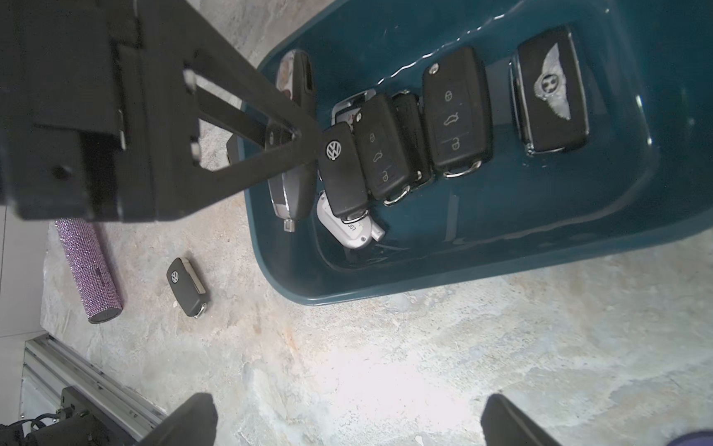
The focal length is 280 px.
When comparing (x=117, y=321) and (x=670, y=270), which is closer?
(x=670, y=270)

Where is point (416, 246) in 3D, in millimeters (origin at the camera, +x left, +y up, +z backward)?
(-44, -17, -209)

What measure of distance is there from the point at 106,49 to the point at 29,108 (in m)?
0.026

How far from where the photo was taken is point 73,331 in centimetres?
46.0

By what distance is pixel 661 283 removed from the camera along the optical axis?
152mm

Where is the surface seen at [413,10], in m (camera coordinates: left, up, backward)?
(-0.035, 0.123, -0.184)

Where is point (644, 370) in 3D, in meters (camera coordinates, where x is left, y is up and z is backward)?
(-0.156, -0.075, -0.151)

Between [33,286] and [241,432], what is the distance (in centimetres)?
59.7

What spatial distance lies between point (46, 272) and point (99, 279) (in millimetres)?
281

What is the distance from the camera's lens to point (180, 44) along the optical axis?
0.099m

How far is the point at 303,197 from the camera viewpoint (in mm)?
162

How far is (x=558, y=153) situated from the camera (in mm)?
175

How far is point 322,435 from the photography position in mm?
232

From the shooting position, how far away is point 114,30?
0.286 feet

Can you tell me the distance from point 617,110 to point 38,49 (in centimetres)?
25.0

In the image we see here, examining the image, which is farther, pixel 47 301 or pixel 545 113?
pixel 47 301

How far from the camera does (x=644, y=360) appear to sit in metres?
0.152

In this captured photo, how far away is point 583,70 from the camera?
16.5 centimetres

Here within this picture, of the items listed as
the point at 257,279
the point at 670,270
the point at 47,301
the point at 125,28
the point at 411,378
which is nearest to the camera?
the point at 125,28

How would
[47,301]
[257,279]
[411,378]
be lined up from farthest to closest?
1. [47,301]
2. [257,279]
3. [411,378]

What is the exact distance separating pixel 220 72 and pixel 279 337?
8.58 inches

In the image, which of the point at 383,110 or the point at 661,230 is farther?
the point at 383,110

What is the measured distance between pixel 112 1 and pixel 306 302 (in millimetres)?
147
